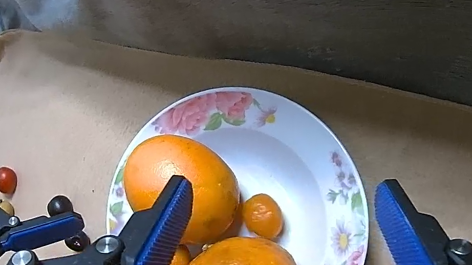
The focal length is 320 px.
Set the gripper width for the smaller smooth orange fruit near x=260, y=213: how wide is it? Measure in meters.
0.023 meters
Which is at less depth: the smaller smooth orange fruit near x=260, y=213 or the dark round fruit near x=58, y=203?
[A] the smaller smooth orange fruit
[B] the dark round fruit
A
